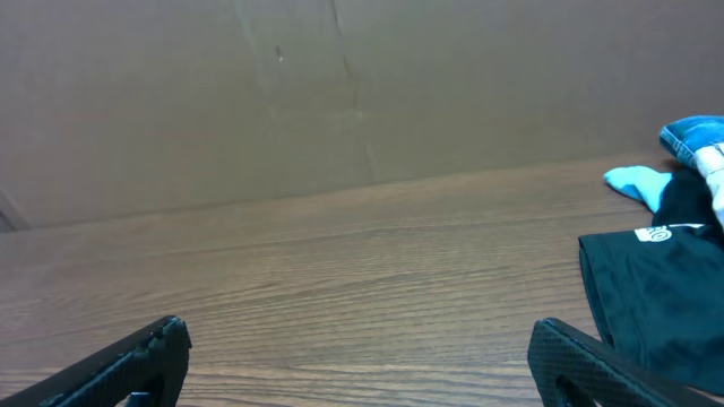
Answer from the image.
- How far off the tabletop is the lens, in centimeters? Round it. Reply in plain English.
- The camera is at 25 cm.
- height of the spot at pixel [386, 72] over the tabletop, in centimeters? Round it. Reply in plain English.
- Its height is 18 cm.
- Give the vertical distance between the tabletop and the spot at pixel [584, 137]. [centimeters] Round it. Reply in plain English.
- It's 3 cm up.
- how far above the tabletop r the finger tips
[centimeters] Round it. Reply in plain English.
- The tips are 18 cm up.
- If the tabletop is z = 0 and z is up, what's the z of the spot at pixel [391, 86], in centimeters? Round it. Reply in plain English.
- It's 16 cm up.
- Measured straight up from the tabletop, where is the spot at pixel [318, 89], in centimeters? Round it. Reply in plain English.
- It's 18 cm up.
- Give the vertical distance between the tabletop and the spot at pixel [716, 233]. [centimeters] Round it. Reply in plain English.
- It's 2 cm up.
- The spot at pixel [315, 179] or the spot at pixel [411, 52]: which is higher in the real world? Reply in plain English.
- It's the spot at pixel [411, 52].
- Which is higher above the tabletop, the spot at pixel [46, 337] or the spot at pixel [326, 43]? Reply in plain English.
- It's the spot at pixel [326, 43].
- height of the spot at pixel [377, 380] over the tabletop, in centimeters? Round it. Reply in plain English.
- Its height is 0 cm.
